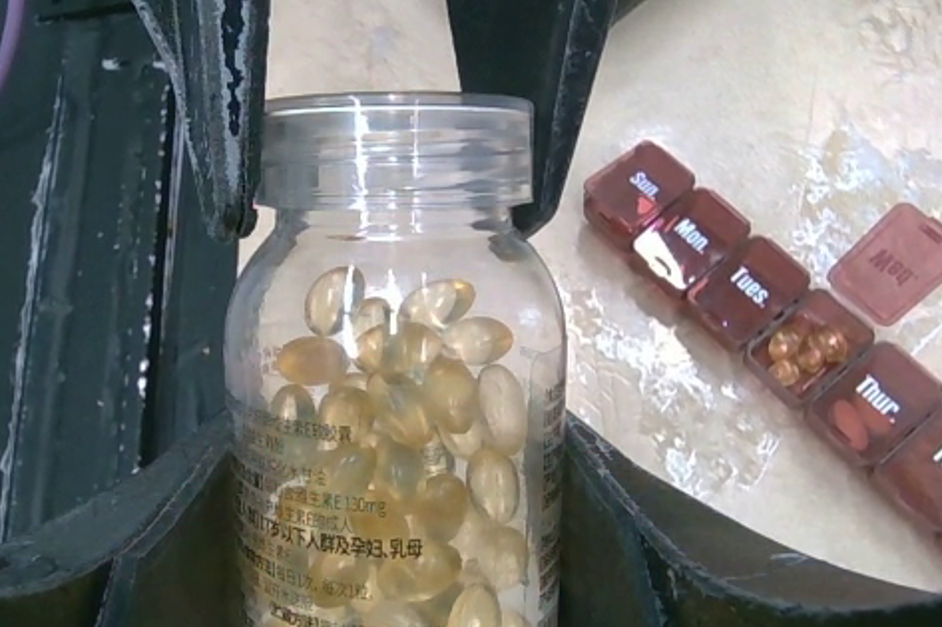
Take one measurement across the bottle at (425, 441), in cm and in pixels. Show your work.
True size ≈ 4.5 cm
Edge pixels: (235, 441), (560, 441)
Size in the image = 560 − 235 = 325 px
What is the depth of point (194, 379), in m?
0.351
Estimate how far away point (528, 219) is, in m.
0.121
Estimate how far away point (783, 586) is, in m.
0.066
